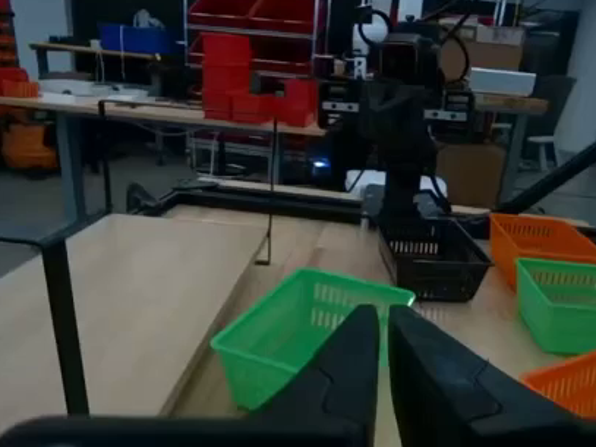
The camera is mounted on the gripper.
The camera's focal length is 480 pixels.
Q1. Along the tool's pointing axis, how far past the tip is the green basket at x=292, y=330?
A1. About 285 millimeters

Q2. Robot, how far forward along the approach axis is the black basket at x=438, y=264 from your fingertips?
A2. About 379 millimeters

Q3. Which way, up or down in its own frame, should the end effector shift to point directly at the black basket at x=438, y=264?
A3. Down

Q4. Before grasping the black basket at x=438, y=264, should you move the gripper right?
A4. Yes

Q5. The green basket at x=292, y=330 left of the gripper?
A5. Yes

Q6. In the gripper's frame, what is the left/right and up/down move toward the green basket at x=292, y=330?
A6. 60 millimeters to the left, 162 millimeters down

